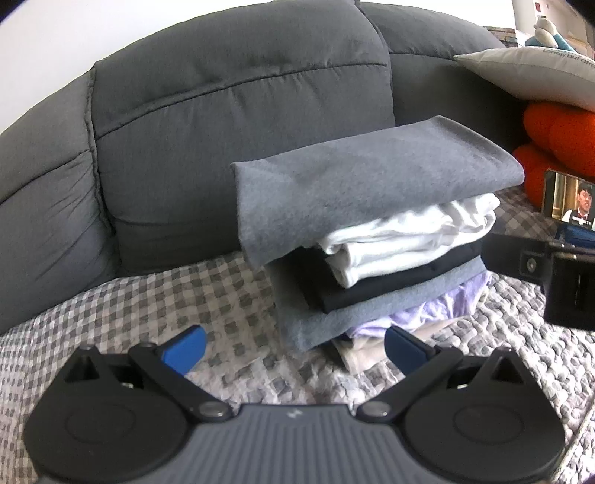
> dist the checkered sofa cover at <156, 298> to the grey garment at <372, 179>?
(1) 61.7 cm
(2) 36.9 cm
2
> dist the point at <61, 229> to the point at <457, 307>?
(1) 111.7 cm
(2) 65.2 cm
2
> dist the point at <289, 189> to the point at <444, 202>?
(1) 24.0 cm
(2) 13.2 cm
2
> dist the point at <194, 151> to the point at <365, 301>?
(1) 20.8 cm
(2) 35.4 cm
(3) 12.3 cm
2
